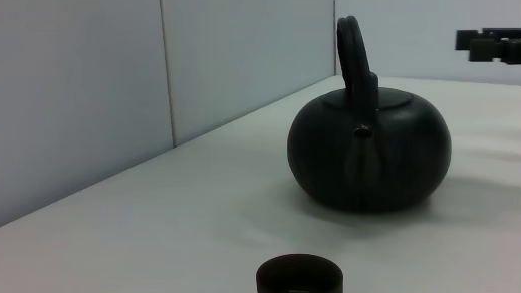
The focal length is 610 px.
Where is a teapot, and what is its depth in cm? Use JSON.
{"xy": [369, 148], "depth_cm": 41.9}
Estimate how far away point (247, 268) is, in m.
0.43
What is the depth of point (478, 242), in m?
0.44
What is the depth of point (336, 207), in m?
0.50
